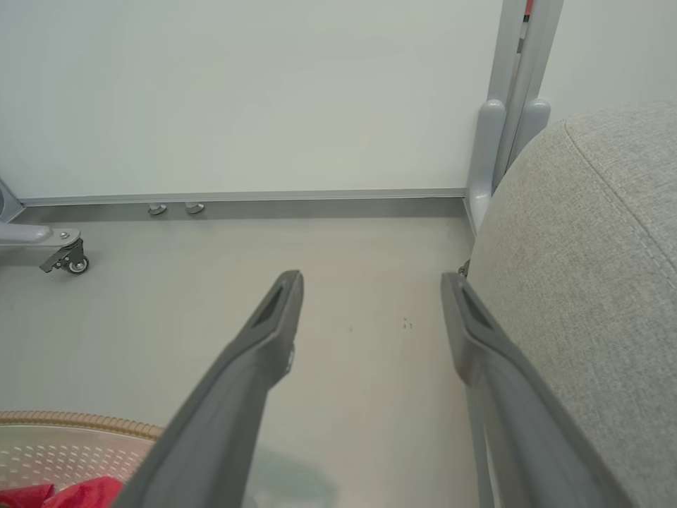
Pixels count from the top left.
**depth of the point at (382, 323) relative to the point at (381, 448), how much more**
11.8cm

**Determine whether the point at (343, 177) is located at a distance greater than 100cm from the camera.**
no

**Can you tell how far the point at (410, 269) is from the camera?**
56.0cm

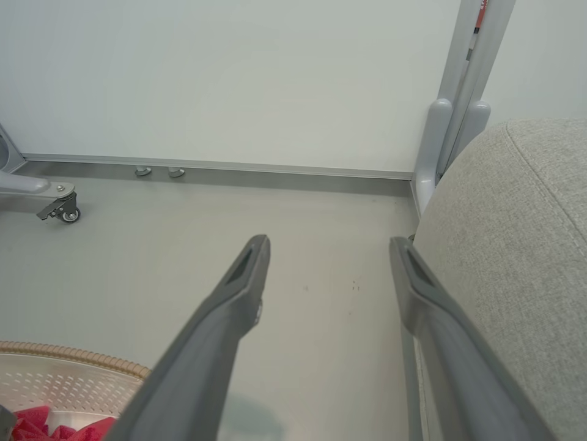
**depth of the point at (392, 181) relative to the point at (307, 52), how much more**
21.0cm

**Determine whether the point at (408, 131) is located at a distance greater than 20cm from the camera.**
yes

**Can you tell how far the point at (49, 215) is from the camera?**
60.0cm

